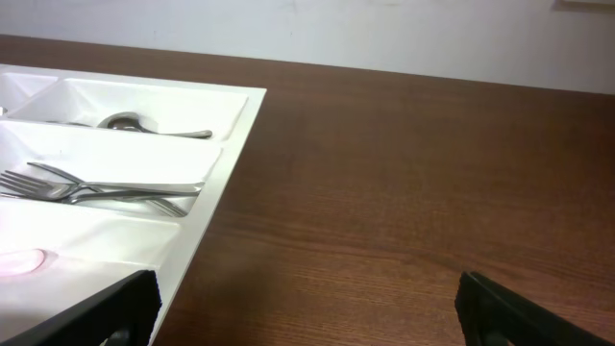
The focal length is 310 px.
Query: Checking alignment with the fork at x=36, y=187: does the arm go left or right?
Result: left
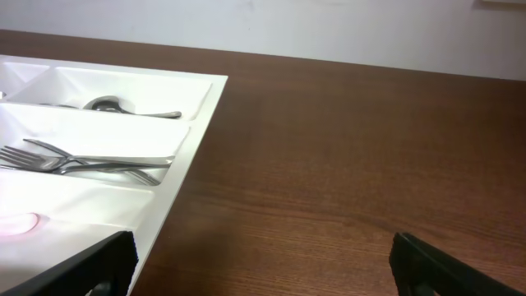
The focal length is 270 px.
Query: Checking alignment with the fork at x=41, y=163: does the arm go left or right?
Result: left
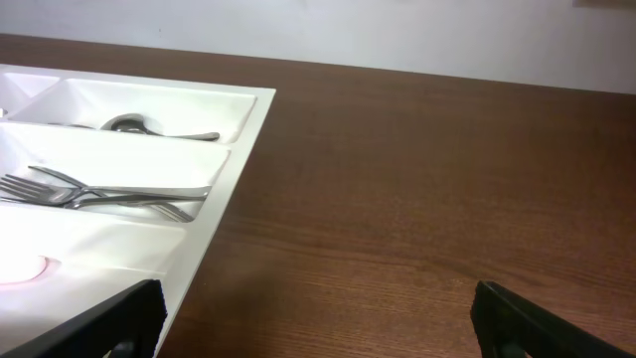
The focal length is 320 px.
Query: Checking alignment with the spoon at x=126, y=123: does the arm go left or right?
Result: left
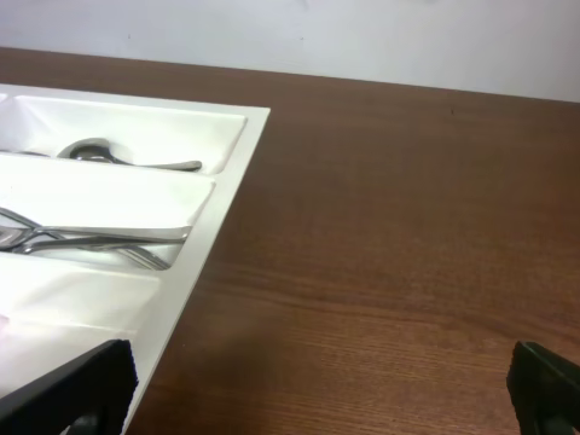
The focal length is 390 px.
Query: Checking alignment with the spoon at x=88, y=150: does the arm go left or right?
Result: left
